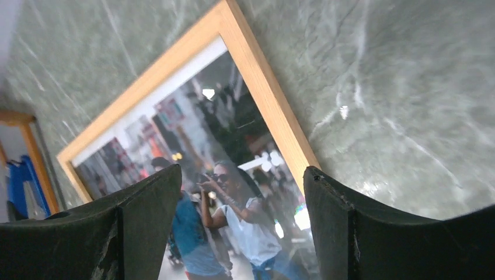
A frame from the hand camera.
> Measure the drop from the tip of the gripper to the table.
Approx. 10.3 centimeters
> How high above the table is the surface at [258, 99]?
Approx. 1.8 centimeters
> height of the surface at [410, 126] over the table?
Approx. 0.0 centimeters
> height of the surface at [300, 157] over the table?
Approx. 1.7 centimeters
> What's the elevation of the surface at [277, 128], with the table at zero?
Approx. 1.6 centimeters
